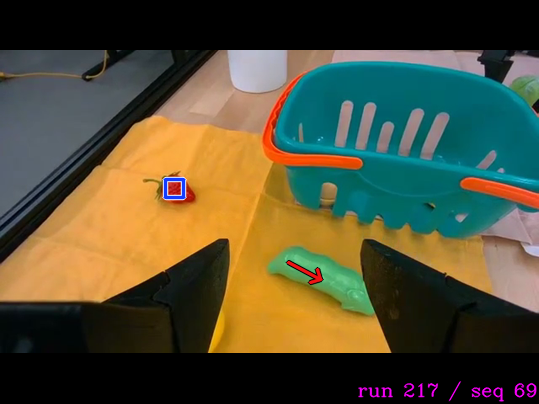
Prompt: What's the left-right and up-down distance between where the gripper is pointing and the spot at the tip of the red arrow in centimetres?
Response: Right 2.8 centimetres, then down 7.3 centimetres

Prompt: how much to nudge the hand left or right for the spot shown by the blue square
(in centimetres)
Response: Left 11.2 centimetres

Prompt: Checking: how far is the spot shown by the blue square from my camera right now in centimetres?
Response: 28.2 centimetres

